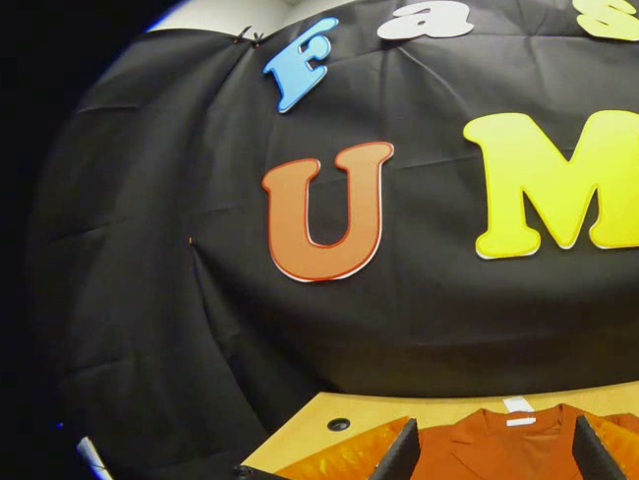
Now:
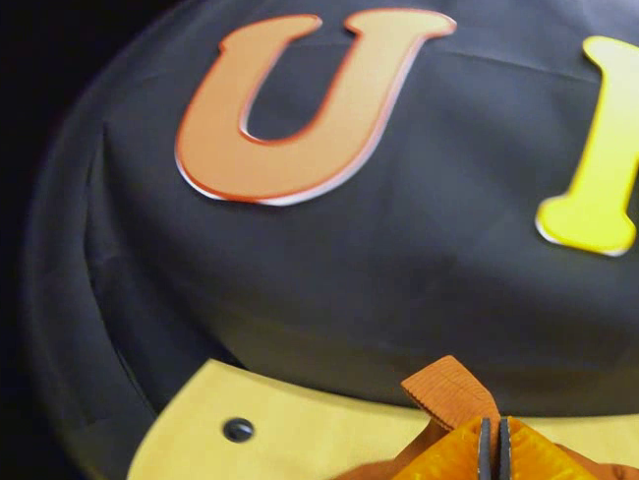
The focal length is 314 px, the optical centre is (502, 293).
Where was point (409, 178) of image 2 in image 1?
[402, 249]
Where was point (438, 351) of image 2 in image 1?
[455, 345]
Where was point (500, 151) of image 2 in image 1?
[444, 219]
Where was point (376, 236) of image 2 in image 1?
[396, 285]
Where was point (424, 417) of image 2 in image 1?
[468, 402]
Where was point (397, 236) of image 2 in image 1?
[407, 282]
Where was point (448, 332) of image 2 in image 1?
[456, 331]
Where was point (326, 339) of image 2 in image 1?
[387, 353]
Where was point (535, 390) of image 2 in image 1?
[534, 364]
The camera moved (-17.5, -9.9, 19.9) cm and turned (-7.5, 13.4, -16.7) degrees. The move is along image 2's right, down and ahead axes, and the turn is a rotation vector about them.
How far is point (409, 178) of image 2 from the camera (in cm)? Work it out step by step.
In image 1: (402, 249)
Lens distortion: too large to triangulate
Depth ≈ 30.8 cm
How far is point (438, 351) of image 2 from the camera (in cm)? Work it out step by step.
In image 1: (455, 345)
Lens distortion: too large to triangulate
Depth ≈ 39.7 cm
